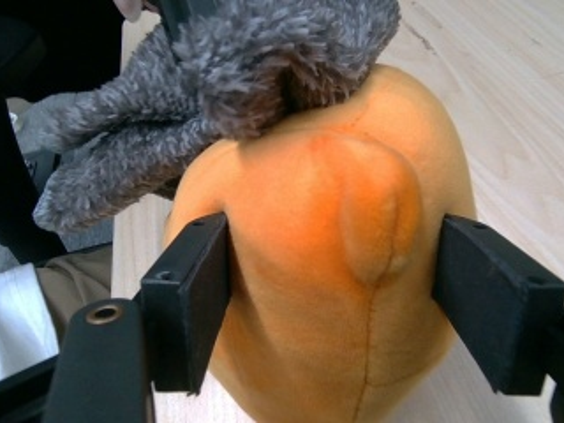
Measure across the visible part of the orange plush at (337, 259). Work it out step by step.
Actual size: about 7.9 cm
Edge pixels: (275, 128), (403, 395)
Size in the image = sqrt((403 - 275)^2 + (395 - 128)^2) = 296 px
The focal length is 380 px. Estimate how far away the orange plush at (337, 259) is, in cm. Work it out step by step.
Distance from the camera = focal length * actual size / size in the image = 380 * 7.9 / 296 = 10.1 cm
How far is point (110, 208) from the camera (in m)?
0.134
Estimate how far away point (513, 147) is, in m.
0.245
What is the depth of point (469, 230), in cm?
8.6
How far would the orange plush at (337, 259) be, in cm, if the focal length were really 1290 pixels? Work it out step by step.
Distance from the camera = focal length * actual size / size in the image = 1290 * 7.9 / 296 = 34.4 cm
